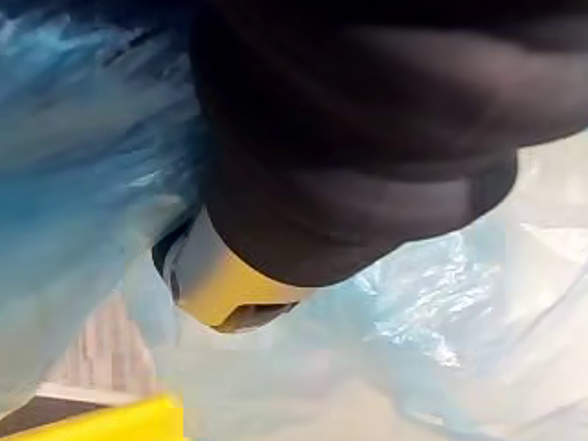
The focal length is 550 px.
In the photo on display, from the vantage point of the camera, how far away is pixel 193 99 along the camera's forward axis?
88mm

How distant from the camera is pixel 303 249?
0.09m

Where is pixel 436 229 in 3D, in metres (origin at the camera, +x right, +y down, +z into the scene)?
(0.021, 0.001, 0.087)

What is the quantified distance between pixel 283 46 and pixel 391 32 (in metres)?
0.01

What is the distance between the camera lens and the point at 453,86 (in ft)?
0.20

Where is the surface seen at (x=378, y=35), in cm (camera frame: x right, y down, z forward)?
(0.8, -1.9, 5.8)

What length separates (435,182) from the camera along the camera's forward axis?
77mm

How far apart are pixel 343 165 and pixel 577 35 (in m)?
0.03

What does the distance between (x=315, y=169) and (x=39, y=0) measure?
0.05m

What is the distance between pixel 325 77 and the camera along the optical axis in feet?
0.20

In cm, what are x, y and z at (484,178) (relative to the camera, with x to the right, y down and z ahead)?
(2.7, -0.6, 8.3)

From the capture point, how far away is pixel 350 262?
8.7 cm

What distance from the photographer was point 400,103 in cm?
6.2

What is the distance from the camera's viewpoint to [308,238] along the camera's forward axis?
8.4cm

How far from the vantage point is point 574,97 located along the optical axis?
6.5cm
